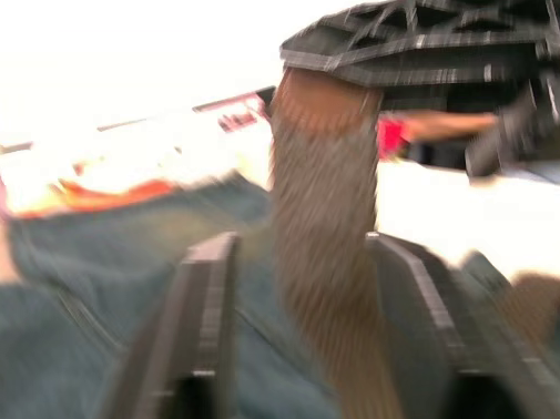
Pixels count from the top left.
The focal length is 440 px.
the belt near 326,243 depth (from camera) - 12 cm.
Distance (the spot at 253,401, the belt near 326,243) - 14 cm.
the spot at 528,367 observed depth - 6 cm.
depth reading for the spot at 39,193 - 52 cm.
